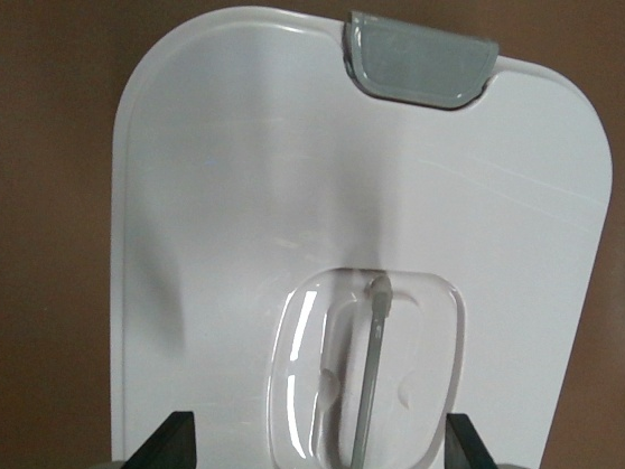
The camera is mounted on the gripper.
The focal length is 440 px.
If the lid at column 274, row 189 and the thin grey handle at column 380, row 290 were accidentally swapped, on which side of the lid at column 274, row 189 would the thin grey handle at column 380, row 290 then be, right or left?
[a] left [b] right
Answer: a
Poking the thin grey handle at column 380, row 290 so it drifts away from the lid at column 274, row 189: left or right side, as the camera sees it?
[a] right [b] left
Answer: b
